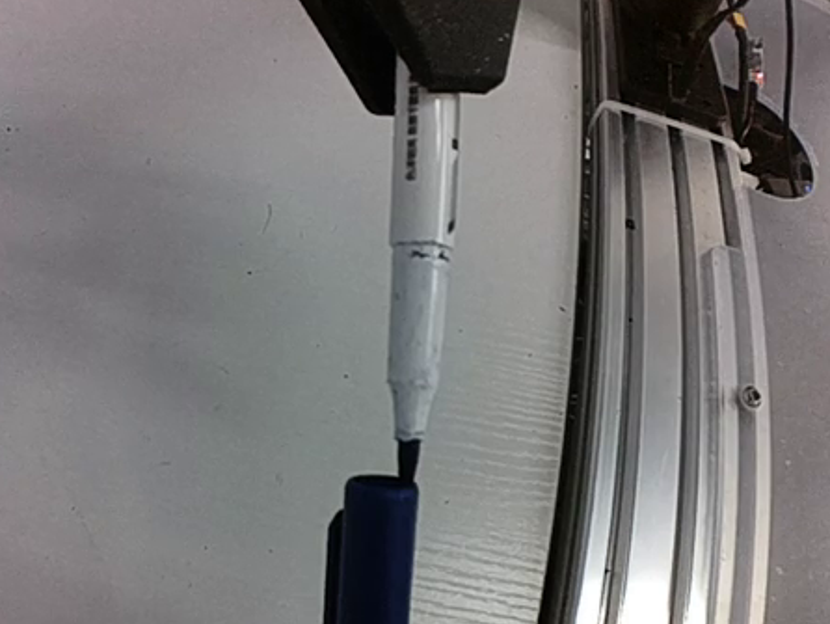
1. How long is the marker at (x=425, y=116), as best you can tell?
Approx. 2.2 in.
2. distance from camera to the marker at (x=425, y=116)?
Approx. 3.5 in.
